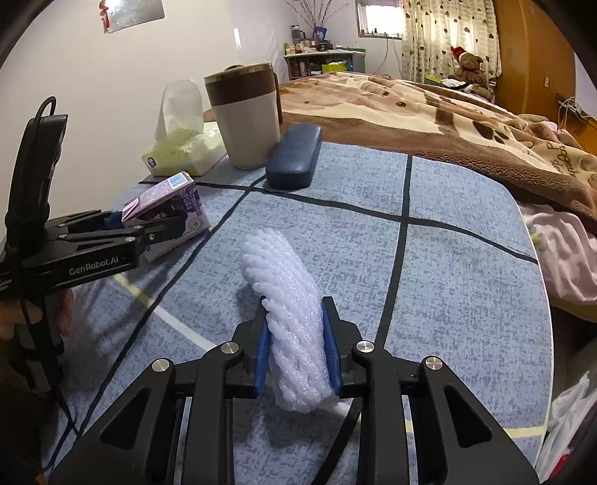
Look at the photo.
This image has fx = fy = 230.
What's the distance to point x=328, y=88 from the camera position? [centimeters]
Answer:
~79.1cm
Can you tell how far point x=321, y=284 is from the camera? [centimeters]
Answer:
~15.3cm
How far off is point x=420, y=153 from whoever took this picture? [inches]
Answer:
~12.1in
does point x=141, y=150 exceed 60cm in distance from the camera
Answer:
yes
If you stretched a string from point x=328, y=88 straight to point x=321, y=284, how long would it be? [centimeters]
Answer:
~95.0cm
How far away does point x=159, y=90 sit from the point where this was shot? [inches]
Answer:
~36.2in
